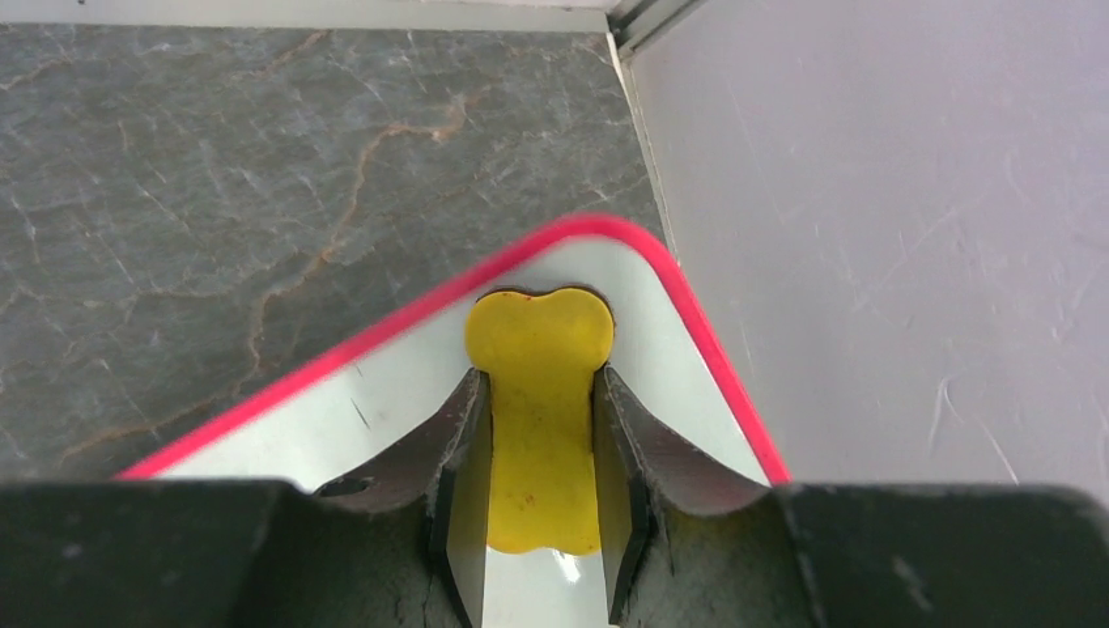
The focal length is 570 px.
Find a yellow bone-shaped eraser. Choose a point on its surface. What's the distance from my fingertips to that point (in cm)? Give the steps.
Where the fingertips would meet: pixel (545, 380), depth ≈ 15.0 cm
Yellow bone-shaped eraser: pixel (536, 336), depth ≈ 13.7 cm
Forward = object depth - fingertip depth = 13.7 - 15.0 = -1.3 cm
Right of the fingertips ≈ -0.2 cm
Down from the fingertips ≈ -1.2 cm
Distance = sqrt(forward^2 + right^2 + down^2) = sqrt((-1.3)^2 + (-0.2)^2 + (-1.2)^2) = 1.8 cm
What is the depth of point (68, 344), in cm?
23.7
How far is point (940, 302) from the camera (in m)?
0.312
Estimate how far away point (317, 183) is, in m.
0.293
